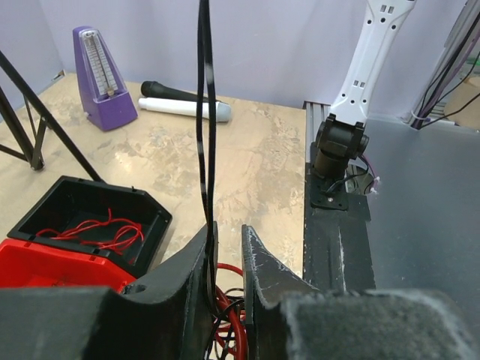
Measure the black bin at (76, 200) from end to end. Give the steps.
Physical span ≈ 18.5 cm
Edges: (37, 202), (161, 241)
Span in the image = sqrt((161 - 37)^2 + (241 - 202)^2) = 130 px
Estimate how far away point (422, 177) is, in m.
0.636
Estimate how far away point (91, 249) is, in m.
0.373
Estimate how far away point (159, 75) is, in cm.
84.2
